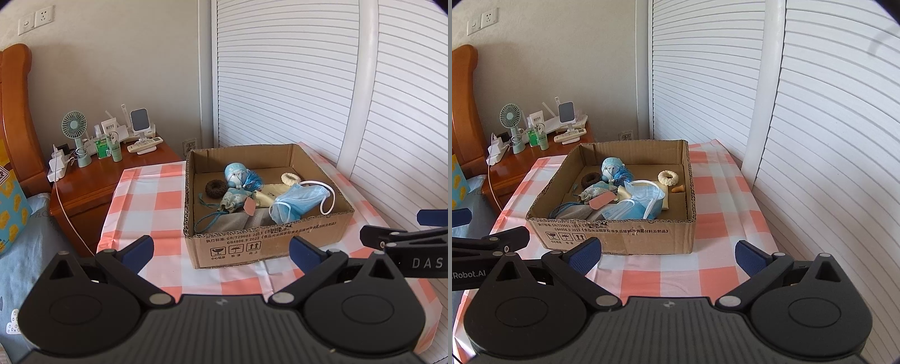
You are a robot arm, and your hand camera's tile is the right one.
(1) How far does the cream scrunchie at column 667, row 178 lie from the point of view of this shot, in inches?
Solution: 17.0 in
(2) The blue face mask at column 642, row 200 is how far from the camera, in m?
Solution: 0.290 m
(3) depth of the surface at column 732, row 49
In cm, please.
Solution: 41.7 cm
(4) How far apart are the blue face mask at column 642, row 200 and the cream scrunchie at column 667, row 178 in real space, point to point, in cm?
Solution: 15.1 cm
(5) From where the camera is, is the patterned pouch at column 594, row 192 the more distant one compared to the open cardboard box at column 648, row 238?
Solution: Yes
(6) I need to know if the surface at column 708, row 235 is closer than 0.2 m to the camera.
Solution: No
